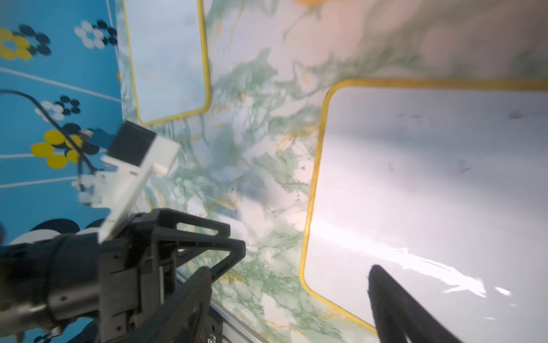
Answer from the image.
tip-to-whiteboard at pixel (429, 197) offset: 11.6 centimetres right / 0.2 centimetres up / 6.4 centimetres forward.
